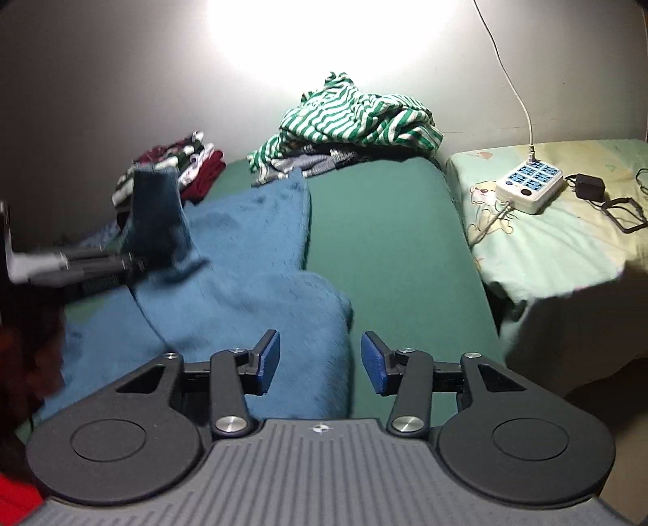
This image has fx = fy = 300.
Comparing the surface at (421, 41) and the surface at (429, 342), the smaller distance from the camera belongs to the surface at (429, 342).
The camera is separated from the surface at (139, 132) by 69.9 cm.
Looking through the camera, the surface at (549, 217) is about 42.8 cm away.
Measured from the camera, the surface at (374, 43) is 53.6 cm away.
